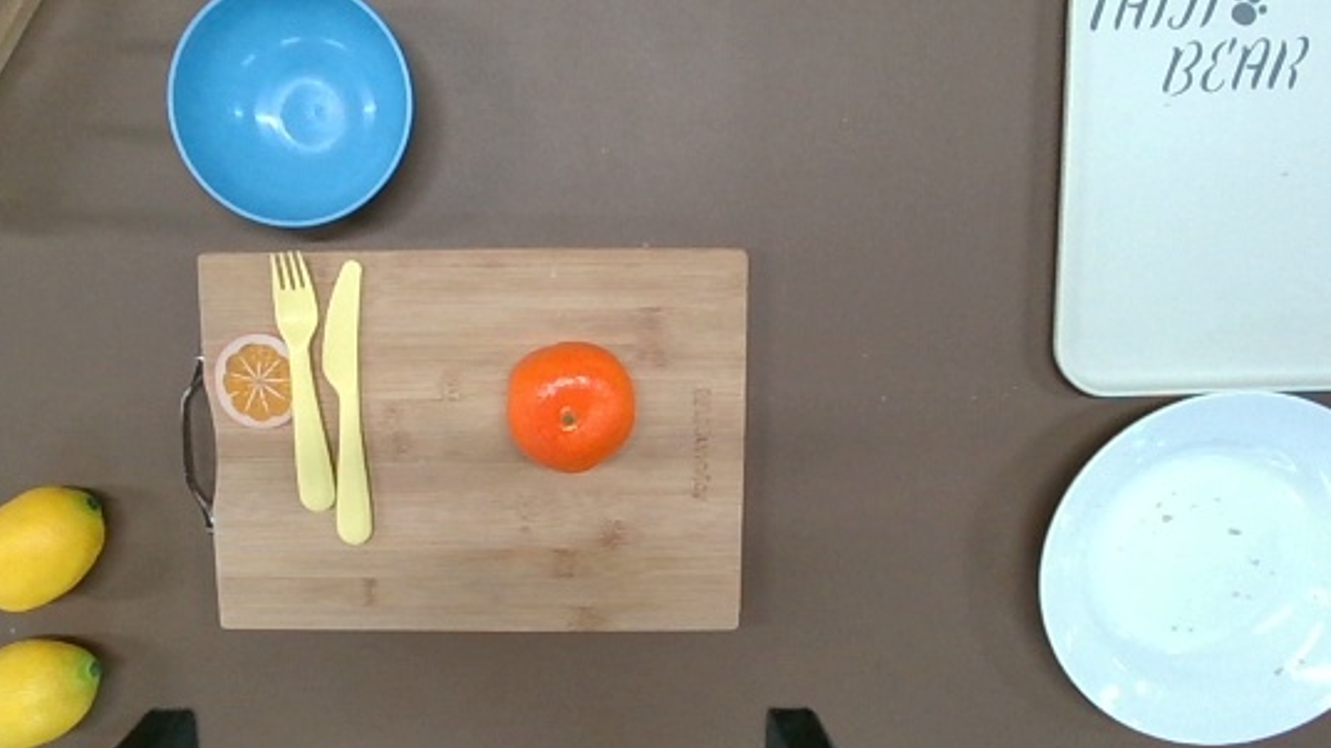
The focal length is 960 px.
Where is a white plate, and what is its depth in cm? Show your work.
Pixel: (1195, 565)
Edge pixels: (1184, 402), (1184, 741)
Apparent size = 741 - 402 = 339 px
Real size ≈ 21.7 cm
Distance from the camera = focal length * real size / apparent size = 960 * 21.7 / 339 = 61.5 cm
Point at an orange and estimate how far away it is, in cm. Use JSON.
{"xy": [568, 407], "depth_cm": 52.4}
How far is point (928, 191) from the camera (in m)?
0.575
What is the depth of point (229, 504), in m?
0.596
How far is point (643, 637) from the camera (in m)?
0.616
